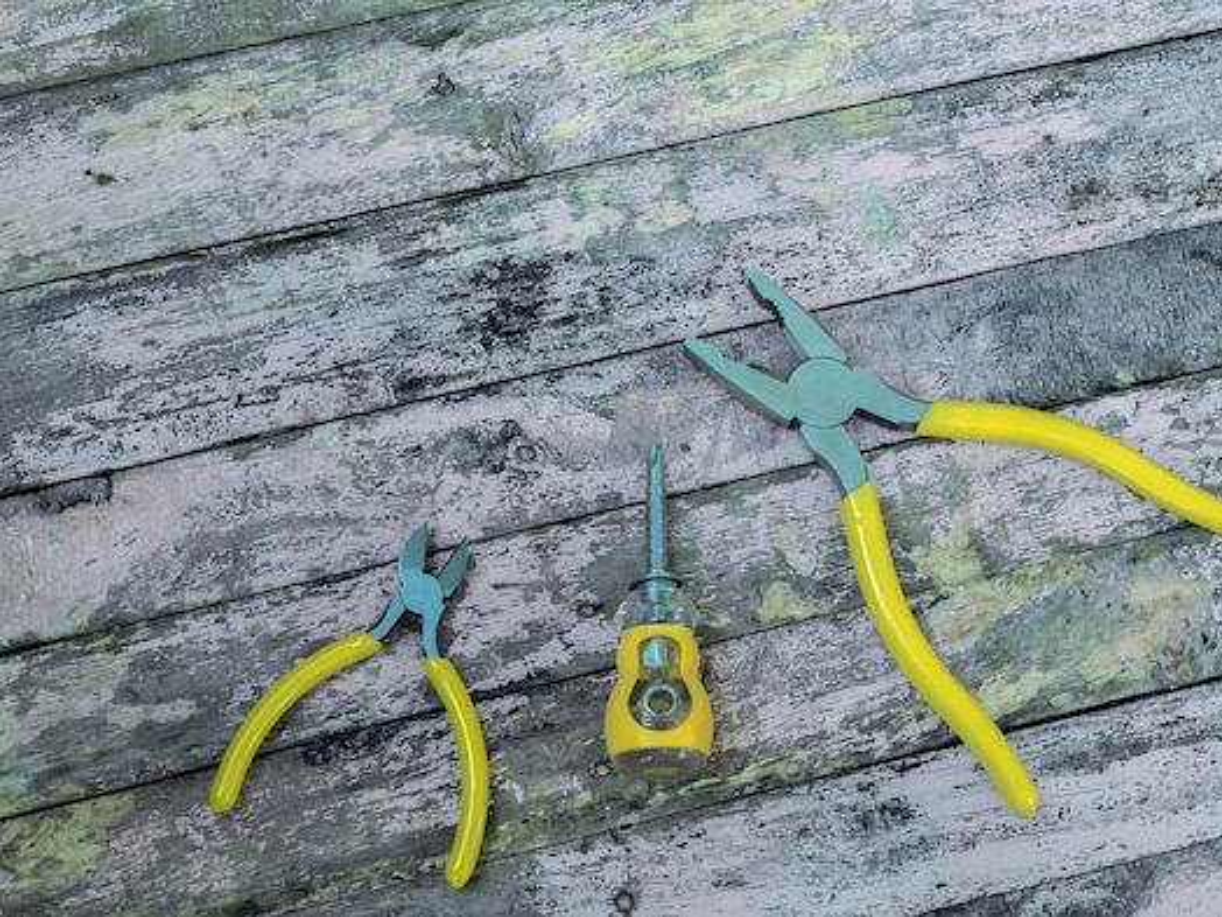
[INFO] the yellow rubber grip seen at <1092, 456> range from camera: 65.7 centimeters
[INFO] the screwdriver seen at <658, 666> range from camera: 64.0 centimeters
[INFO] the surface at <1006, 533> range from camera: 67.8 centimeters
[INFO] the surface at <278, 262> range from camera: 69.6 centimeters
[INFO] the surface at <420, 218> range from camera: 69.9 centimeters
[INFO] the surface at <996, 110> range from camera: 70.5 centimeters
